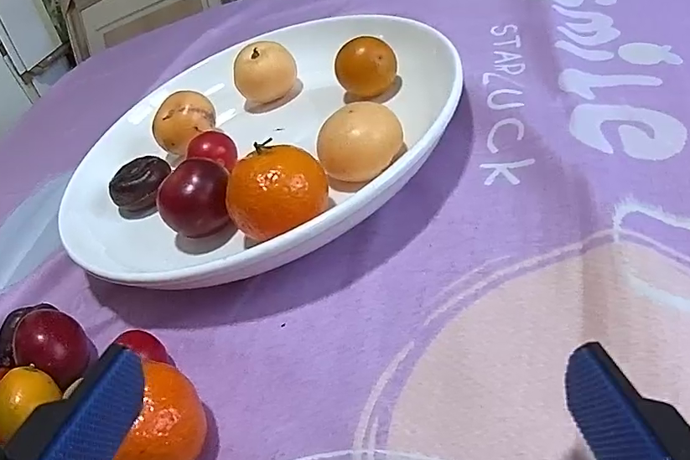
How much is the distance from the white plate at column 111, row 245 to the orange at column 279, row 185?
4.9 inches.
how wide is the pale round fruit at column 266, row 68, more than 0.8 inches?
Yes.
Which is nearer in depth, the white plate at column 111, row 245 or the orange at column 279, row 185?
The orange.
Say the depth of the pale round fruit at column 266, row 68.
13.3 inches.
